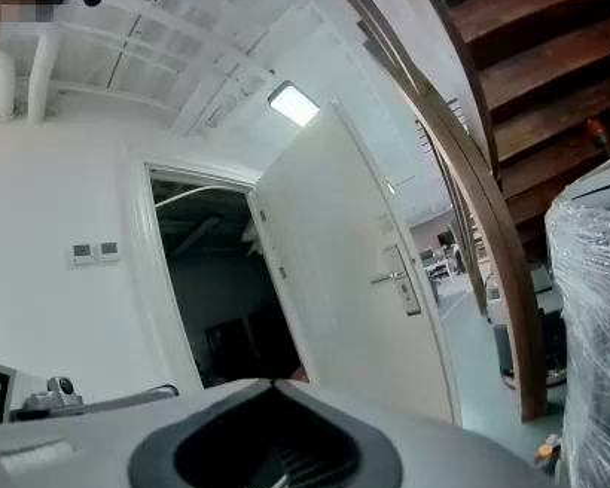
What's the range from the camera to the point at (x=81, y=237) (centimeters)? 61 cm from the camera.
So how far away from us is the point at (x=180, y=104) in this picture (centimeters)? It's 125 cm away.
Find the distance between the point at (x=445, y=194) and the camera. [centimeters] The camera is 543 cm from the point at (x=445, y=194).
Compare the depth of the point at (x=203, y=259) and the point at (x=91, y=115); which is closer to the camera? I'd say the point at (x=91, y=115).
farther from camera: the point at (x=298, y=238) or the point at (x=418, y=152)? I'd go with the point at (x=418, y=152).
